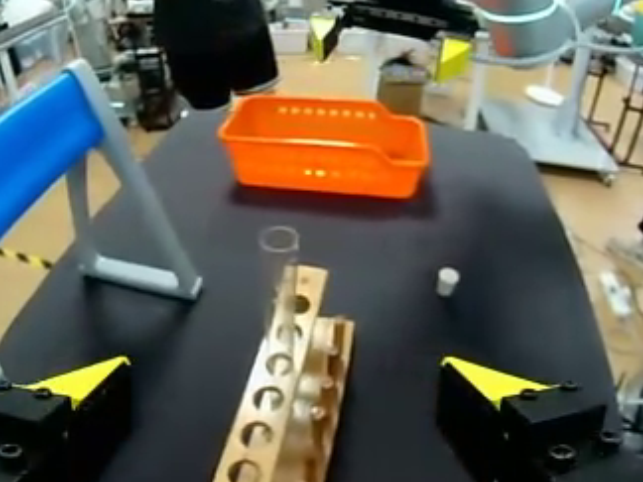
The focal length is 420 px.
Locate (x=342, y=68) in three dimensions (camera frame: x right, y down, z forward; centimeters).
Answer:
(18.9, -140.0, 323.7)

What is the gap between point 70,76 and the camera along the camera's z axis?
0.288 metres

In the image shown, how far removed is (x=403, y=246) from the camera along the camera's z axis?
0.530m

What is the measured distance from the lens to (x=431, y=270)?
19.60 inches

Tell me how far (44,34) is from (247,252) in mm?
5302

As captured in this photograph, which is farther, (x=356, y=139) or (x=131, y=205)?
(x=356, y=139)

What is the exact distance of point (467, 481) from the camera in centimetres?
30.7

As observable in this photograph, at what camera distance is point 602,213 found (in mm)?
1826

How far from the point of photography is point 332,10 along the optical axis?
1.046 feet

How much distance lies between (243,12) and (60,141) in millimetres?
888

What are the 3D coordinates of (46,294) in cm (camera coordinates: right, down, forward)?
(-34.2, 7.4, 44.6)

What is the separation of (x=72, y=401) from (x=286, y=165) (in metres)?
0.528

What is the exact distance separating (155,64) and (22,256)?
1.554 m

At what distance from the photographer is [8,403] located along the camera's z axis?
61mm

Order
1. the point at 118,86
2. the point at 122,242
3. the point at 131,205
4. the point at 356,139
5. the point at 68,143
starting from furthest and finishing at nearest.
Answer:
the point at 118,86, the point at 356,139, the point at 131,205, the point at 122,242, the point at 68,143

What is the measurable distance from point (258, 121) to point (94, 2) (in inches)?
103.16

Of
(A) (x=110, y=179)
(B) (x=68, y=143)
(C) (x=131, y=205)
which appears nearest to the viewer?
(B) (x=68, y=143)

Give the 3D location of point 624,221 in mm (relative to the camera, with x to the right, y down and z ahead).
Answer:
(1579, -69, 1779)

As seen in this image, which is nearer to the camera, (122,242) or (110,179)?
(122,242)

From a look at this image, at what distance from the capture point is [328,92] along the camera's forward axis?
2855 millimetres

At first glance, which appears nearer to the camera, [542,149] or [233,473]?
[233,473]

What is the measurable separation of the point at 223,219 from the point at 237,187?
0.251 ft

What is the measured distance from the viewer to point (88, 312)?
1.421ft
